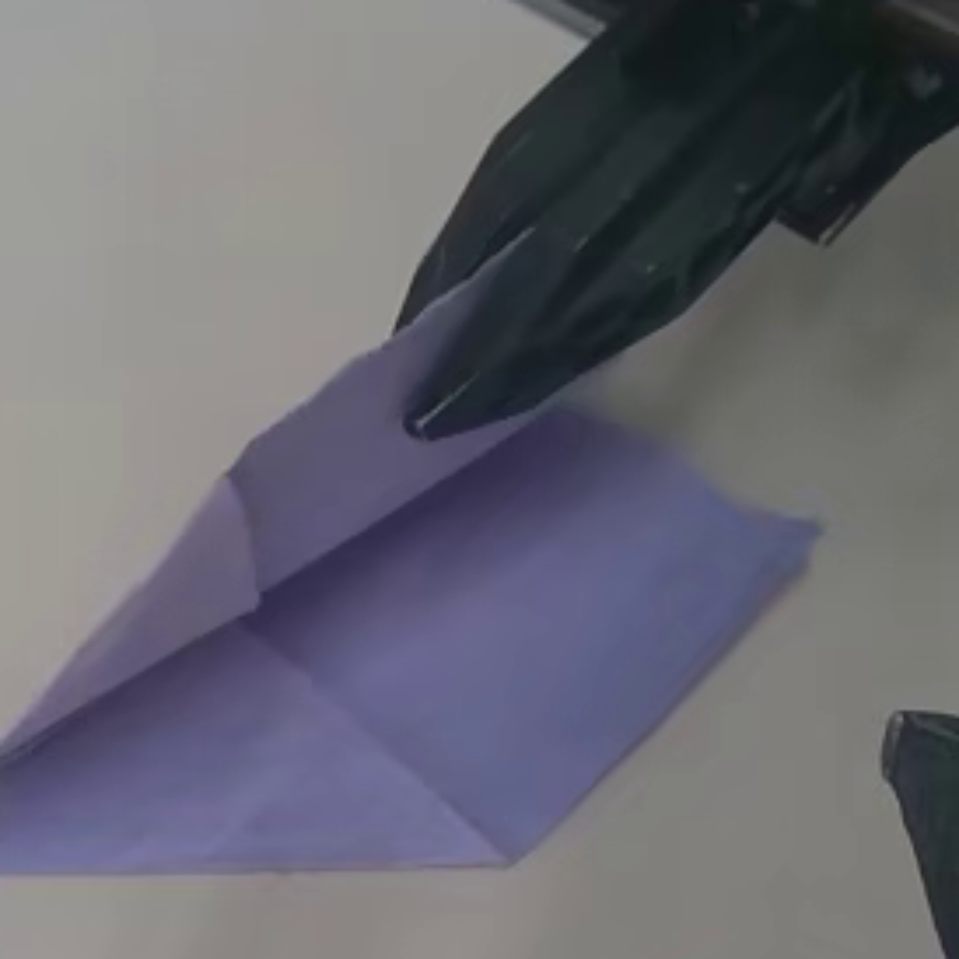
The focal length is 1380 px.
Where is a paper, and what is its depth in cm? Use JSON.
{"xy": [400, 645], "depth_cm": 21.4}
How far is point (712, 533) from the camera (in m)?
0.216
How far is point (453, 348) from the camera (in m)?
0.181
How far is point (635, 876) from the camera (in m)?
0.185
